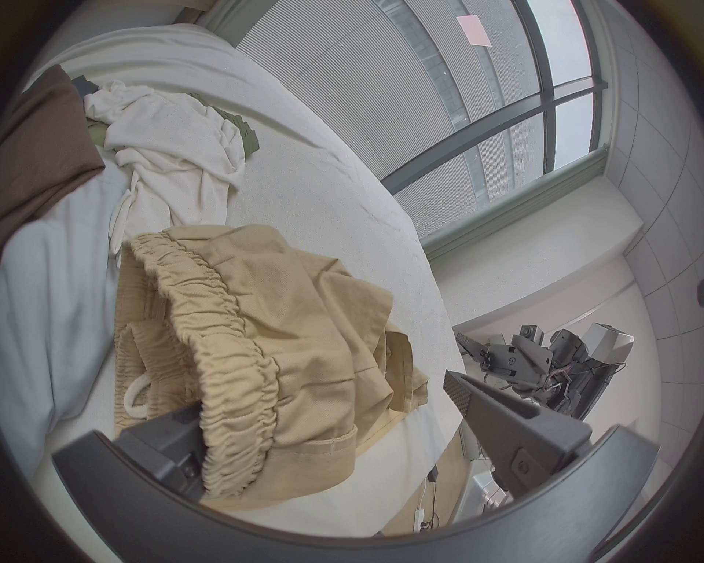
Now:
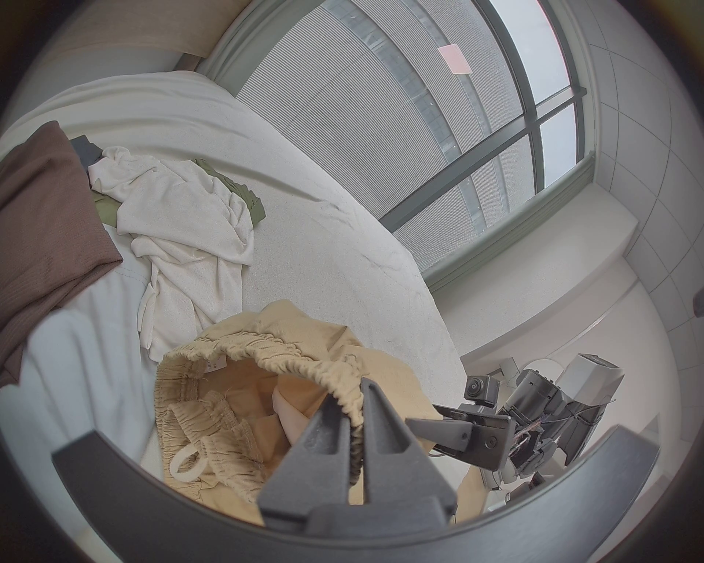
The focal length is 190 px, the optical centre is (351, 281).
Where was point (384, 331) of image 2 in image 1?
[378, 281]
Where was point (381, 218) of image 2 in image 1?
[382, 179]
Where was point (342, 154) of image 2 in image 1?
[345, 109]
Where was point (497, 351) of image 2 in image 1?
[487, 326]
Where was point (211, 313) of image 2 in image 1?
[187, 222]
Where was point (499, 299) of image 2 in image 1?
[494, 274]
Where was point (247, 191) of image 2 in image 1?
[242, 122]
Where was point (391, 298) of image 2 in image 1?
[388, 253]
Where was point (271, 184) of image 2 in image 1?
[267, 124]
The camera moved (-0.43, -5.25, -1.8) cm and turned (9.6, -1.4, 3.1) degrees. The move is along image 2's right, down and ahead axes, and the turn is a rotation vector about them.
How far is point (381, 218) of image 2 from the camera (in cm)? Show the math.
Match in image 1: (382, 179)
Lens distortion: too large to triangulate
Estimated depth ≈ 152.2 cm
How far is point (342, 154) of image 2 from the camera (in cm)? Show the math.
Match in image 1: (345, 109)
Lens distortion: too large to triangulate
Estimated depth ≈ 107.2 cm
